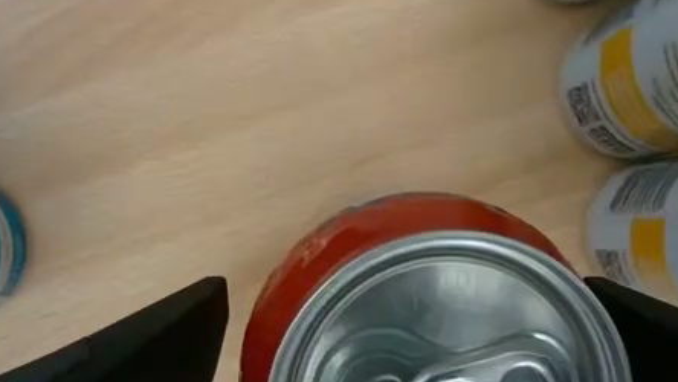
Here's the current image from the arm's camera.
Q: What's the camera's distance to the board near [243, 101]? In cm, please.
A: Approximately 18.9 centimetres
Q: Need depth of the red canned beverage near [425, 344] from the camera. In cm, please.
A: Approximately 7.0 centimetres
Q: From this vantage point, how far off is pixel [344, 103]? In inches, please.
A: Approximately 7.5 inches
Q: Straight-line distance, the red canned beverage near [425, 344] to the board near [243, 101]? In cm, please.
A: Approximately 13.9 centimetres
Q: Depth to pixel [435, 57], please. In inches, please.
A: Approximately 7.6 inches
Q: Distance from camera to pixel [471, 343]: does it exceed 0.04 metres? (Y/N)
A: Y
